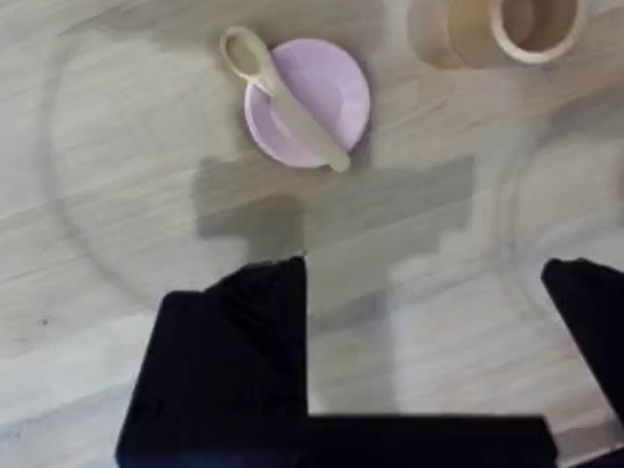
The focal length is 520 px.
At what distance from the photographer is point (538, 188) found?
0.377m

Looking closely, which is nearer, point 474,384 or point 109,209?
point 109,209

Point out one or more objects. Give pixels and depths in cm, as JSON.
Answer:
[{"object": "pink plate", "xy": [311, 99], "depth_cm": 33.2}, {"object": "wooden spoon", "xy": [281, 95], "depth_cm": 32.4}]

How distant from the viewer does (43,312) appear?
1.158ft

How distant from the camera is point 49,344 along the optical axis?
14.17 inches

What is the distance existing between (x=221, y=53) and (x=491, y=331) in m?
0.283

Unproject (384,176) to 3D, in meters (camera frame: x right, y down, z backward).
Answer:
(0.050, -0.039, -0.359)

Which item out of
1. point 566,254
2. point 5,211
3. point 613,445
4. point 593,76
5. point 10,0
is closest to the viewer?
point 10,0

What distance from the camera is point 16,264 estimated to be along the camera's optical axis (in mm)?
341

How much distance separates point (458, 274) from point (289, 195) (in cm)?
14.0

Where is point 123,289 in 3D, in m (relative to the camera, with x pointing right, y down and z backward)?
(-0.129, 0.038, -0.356)

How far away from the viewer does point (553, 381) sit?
0.427 m

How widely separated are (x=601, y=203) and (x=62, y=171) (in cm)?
37.7

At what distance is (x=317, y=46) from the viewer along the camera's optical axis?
318 millimetres

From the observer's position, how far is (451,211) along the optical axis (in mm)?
372

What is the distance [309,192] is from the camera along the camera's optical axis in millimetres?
355

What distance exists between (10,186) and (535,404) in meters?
0.424

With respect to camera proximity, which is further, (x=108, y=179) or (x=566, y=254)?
(x=566, y=254)
